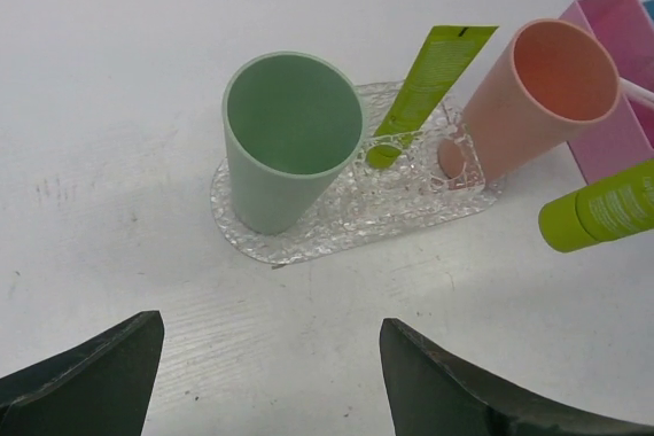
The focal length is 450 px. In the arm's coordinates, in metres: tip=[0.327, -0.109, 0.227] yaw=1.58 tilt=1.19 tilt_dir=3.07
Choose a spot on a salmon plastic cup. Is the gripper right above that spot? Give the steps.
Salmon plastic cup: pixel (551, 85)
Where the gripper would land: (230, 374)
Offset right in the image ≈ 0.243 m
Offset up in the image ≈ 0.228 m
Image right, in the arm's axes = (cos(yaw), sin(yaw)) = (cos(1.58), sin(1.58)) = (-0.009, 1.000)
Image up, in the arm's axes = (-sin(yaw), cos(yaw)) = (-1.000, -0.009)
Move = offset right × image right + offset up × image up = 0.243 × (-0.009, 1.000) + 0.228 × (-1.000, -0.009) = (-0.230, 0.241) m
Goal = tip + move = (0.327, -0.109) + (-0.230, 0.241) = (0.097, 0.132) m
Length of the move = √((-0.230)² + 0.241²) = 0.333 m
Lined up (within 0.02 m)? 0.333 ≥ 0.02, so no
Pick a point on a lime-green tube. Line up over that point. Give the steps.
Lime-green tube: pixel (609, 210)
Where the gripper would land: (230, 374)
Offset right in the image ≈ 0.157 m
Offset up in the image ≈ 0.062 m
Image right, in the arm's axes = (cos(yaw), sin(yaw)) = (cos(1.58), sin(1.58)) = (-0.009, 1.000)
Image up, in the arm's axes = (-sin(yaw), cos(yaw)) = (-1.000, -0.009)
Move = offset right × image right + offset up × image up = 0.157 × (-0.009, 1.000) + 0.062 × (-1.000, -0.009) = (-0.063, 0.156) m
Goal = tip + move = (0.327, -0.109) + (-0.063, 0.156) = (0.264, 0.047) m
Length of the move = √((-0.063)² + 0.156²) = 0.168 m
Lined up before moving (within 0.02 m)? 0.168 ≥ 0.02, so no
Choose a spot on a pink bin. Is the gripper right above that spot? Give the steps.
Pink bin: pixel (620, 142)
Where the gripper would land: (230, 374)
Offset right in the image ≈ 0.346 m
Offset up in the image ≈ 0.213 m
Image right, in the arm's axes = (cos(yaw), sin(yaw)) = (cos(1.58), sin(1.58)) = (-0.009, 1.000)
Image up, in the arm's axes = (-sin(yaw), cos(yaw)) = (-1.000, -0.009)
Move = offset right × image right + offset up × image up = 0.346 × (-0.009, 1.000) + 0.213 × (-1.000, -0.009) = (-0.216, 0.344) m
Goal = tip + move = (0.327, -0.109) + (-0.216, 0.344) = (0.111, 0.235) m
Length of the move = √((-0.216)² + 0.344²) = 0.406 m
Lined up (within 0.02 m)? 0.406 ≥ 0.02, so no
